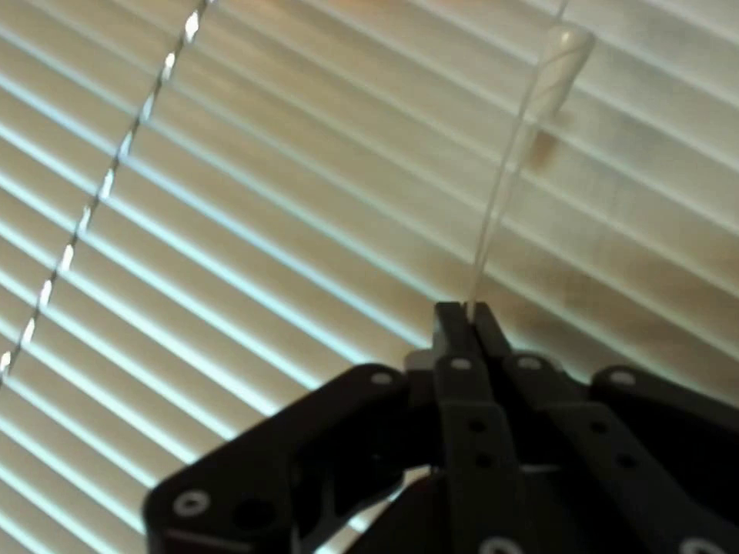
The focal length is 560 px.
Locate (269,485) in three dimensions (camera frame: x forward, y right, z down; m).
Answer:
(0.089, -0.016, 0.033)

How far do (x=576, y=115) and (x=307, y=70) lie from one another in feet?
0.340

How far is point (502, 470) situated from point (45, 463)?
0.777 ft

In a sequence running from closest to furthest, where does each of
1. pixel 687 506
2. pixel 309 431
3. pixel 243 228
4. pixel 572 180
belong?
1. pixel 687 506
2. pixel 309 431
3. pixel 572 180
4. pixel 243 228

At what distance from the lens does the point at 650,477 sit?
3.37 inches

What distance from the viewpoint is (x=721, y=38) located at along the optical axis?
0.650 ft

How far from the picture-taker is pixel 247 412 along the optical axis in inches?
9.13

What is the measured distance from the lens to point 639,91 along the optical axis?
20.3cm

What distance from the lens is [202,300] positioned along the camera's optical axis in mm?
235

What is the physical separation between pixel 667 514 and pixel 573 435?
2.1 centimetres

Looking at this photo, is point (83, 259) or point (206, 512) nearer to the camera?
point (206, 512)

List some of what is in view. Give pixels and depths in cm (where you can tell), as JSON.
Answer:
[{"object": "pale tapered knob", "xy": [557, 74], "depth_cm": 20.7}, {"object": "pull cord", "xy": [494, 215]}]

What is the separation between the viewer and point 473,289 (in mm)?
202

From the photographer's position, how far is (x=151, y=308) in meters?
0.238

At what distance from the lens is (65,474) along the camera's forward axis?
246 millimetres

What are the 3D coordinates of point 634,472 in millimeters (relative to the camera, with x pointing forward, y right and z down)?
(87, 40, 30)

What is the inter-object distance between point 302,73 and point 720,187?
0.159 metres

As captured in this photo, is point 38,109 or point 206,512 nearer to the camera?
point 206,512
